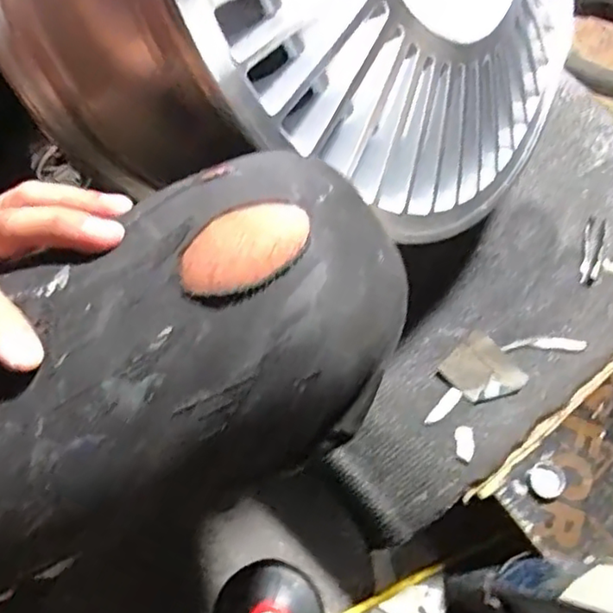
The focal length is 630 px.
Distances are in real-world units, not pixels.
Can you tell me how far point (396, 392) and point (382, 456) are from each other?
2.33 inches

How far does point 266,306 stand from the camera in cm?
23.6

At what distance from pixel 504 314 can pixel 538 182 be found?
15.0 cm

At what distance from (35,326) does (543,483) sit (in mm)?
466

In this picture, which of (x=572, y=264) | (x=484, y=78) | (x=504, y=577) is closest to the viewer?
(x=484, y=78)

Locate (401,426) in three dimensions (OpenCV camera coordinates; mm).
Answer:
(86, 109, 568)

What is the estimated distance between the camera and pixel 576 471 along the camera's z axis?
56.6 cm

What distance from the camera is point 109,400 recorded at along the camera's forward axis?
243 millimetres

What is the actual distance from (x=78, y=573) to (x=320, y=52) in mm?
619

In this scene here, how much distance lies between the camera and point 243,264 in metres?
0.234

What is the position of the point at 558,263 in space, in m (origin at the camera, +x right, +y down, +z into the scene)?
(0.250, -0.042, 0.623)

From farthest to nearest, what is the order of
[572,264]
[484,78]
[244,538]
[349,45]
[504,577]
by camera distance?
[244,538]
[572,264]
[504,577]
[484,78]
[349,45]

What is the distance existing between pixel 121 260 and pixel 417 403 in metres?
0.380

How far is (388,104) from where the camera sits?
38.0 cm

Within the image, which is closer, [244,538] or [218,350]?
[218,350]

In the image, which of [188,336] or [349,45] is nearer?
[188,336]

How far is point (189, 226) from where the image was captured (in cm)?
24.6

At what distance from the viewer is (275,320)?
0.779ft

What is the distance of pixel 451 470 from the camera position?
1.803 feet

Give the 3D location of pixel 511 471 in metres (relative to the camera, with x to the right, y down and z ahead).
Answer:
(0.183, 0.147, 0.561)

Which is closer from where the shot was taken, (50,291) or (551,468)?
(50,291)

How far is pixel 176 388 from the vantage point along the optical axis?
0.243m

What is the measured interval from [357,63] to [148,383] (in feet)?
0.713
